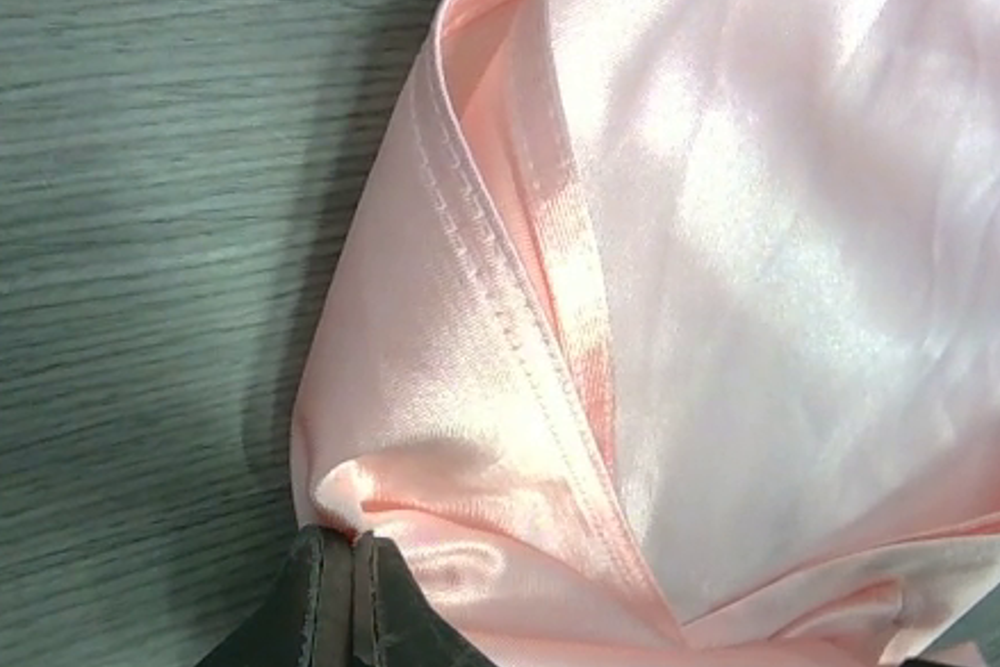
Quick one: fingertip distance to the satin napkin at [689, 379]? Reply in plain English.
The satin napkin sits 0.083 m from the gripper's fingertips.
